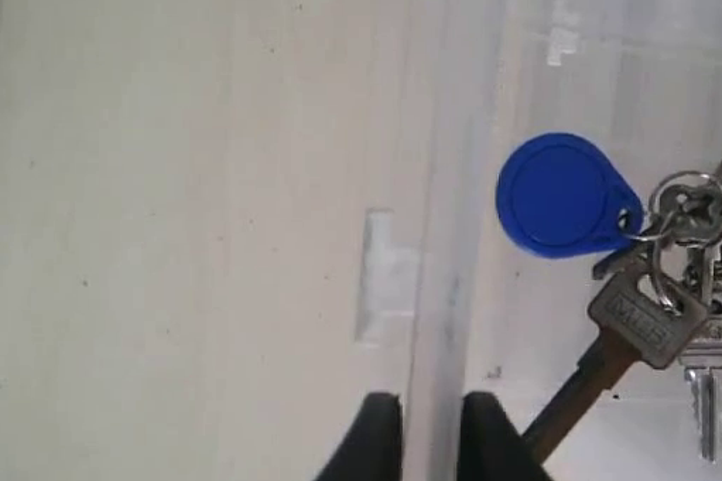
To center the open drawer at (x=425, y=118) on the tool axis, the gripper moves 0.1 inches to the left and 0.8 inches up.
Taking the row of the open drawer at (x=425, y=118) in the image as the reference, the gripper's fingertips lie below it.
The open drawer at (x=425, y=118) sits 8.7 inches from the gripper's fingertips.
